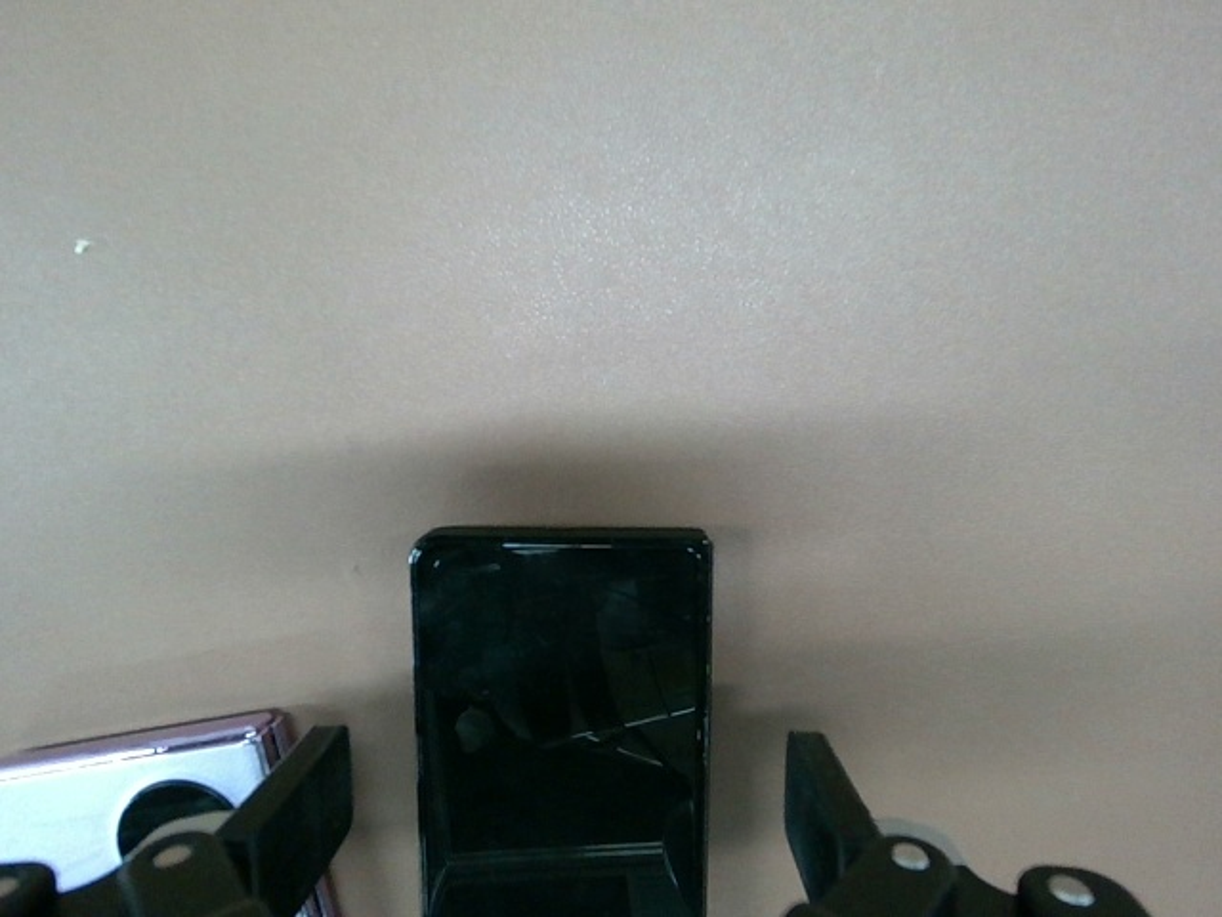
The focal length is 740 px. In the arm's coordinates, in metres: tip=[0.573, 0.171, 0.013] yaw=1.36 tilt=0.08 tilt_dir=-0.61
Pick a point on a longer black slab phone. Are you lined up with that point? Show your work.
Longer black slab phone: pixel (562, 639)
Spot straight below the gripper: (574, 723)
Error right in the image ~ -0.002 m
Error up in the image ~ 0.020 m
Image right, in the arm's axes = (cos(yaw), sin(yaw)) = (cos(1.36), sin(1.36)) = (0.209, 0.978)
Image up, in the arm's axes = (-sin(yaw), cos(yaw)) = (-0.978, 0.209)
Move = error right * image right + error up * image up = -0.002 * (0.209, 0.978) + 0.020 * (-0.978, 0.209) = (-0.020, 0.002) m
Goal = tip + move = (0.573, 0.171) + (-0.020, 0.002) = (0.553, 0.173) m
Length of the move = sqrt((-0.020)**2 + 0.002**2) = 0.02010 m
Lined up (within 0.02 m)? 0.02010 >= 0.02, so no
